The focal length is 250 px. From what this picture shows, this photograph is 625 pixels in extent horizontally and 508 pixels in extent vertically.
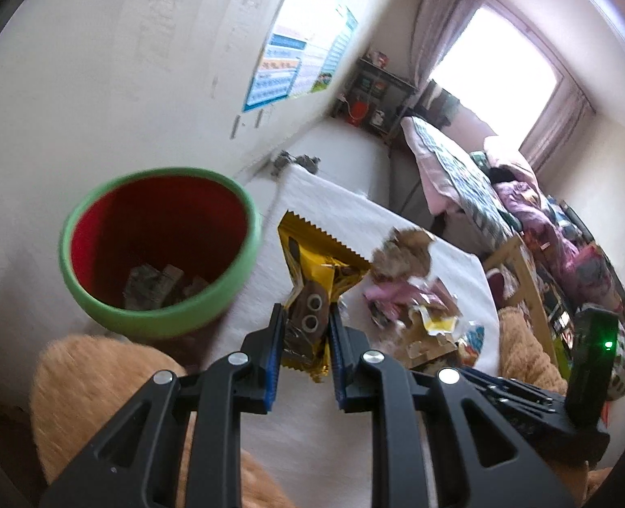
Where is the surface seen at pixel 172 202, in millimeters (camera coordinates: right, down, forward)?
(-220, -80, 341)

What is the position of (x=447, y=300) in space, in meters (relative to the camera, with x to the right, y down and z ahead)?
(0.201, 0.070, 0.329)

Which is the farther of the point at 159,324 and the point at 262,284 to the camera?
the point at 262,284

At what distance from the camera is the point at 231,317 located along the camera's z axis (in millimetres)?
239

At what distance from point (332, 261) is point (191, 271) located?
373mm

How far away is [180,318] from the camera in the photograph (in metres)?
0.194

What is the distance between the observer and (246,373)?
7.3 cm

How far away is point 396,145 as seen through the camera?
203.1 centimetres

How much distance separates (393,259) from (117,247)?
1.329 ft

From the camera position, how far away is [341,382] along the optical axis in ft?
0.234

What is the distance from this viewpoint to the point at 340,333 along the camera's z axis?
93 mm

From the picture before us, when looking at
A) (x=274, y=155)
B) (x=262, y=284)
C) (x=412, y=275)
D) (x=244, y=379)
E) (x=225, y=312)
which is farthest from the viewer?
(x=274, y=155)

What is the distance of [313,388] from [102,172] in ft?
1.511

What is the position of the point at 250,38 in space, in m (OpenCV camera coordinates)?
(-0.155, -0.550, 0.444)

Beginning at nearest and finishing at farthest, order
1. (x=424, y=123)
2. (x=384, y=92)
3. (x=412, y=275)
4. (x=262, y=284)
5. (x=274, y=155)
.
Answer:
(x=262, y=284) < (x=412, y=275) < (x=274, y=155) < (x=424, y=123) < (x=384, y=92)

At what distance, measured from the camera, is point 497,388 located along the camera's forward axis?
0.137 meters

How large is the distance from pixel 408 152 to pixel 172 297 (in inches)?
64.78

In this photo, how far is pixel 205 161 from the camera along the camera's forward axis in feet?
2.147

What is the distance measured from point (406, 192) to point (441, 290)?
975mm

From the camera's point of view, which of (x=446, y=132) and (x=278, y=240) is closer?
(x=278, y=240)

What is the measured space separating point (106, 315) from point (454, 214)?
34.63 inches

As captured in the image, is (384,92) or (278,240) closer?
(278,240)

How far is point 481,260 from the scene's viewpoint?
0.798 meters
